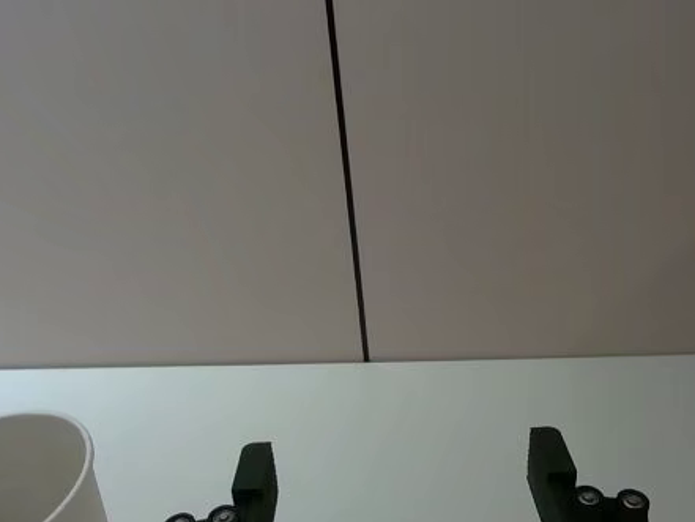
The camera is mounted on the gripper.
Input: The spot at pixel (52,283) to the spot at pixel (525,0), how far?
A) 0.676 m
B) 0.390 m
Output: B
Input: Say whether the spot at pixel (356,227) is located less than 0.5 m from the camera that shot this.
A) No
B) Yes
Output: B
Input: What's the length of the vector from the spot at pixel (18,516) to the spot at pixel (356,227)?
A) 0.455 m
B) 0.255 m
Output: B
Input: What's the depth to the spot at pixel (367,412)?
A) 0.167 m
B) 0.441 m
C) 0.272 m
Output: B
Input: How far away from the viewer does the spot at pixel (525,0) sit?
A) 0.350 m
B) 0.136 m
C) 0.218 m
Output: A
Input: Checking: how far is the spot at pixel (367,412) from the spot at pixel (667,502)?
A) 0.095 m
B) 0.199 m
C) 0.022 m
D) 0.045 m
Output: B
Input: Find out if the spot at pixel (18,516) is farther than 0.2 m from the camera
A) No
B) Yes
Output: B
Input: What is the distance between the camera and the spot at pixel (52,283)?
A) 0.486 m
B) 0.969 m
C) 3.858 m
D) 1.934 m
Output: A
